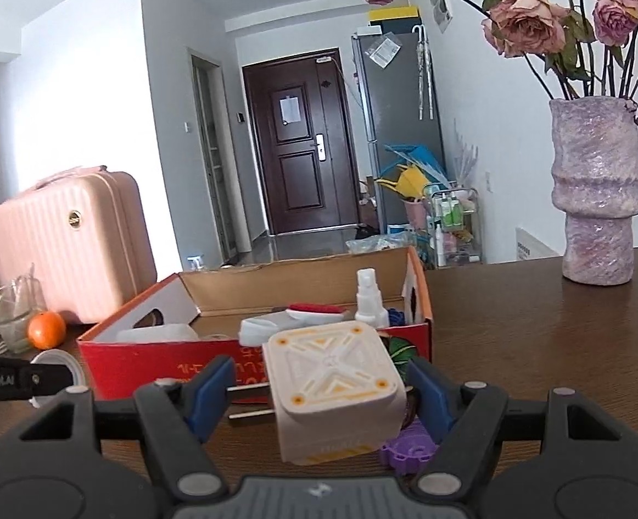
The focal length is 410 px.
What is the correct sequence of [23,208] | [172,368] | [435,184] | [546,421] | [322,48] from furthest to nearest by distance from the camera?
[322,48] > [435,184] > [23,208] > [172,368] > [546,421]

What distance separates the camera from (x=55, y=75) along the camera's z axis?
8.488ft

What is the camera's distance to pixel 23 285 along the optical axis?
0.543 meters

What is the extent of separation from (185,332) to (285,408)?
29.3 centimetres

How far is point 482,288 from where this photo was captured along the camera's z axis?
20.14 inches

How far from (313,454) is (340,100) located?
4.786 metres

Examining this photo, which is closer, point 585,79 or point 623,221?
point 585,79

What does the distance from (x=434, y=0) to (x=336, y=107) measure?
2.633m

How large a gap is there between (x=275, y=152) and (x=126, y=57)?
2.451 meters

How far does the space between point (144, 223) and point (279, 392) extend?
24.30 inches

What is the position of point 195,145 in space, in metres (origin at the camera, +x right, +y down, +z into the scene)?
(-1.063, -0.986, 3.333)

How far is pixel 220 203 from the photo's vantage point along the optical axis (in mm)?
3885

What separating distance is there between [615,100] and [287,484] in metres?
0.518

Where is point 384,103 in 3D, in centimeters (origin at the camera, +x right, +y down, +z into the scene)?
(47.8, -115.6, 285.0)

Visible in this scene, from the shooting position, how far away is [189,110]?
323.3 cm

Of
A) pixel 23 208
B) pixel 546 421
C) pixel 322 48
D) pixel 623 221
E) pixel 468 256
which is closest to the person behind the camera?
pixel 546 421

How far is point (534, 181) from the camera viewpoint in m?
1.174

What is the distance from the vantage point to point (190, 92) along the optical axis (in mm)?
3245

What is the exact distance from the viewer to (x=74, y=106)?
2.639 m

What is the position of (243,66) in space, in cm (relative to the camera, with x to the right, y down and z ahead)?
(-91.2, -232.7, 450.5)

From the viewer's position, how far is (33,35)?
2.515 meters

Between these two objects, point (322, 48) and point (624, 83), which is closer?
point (624, 83)

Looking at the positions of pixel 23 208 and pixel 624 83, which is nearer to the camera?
pixel 624 83
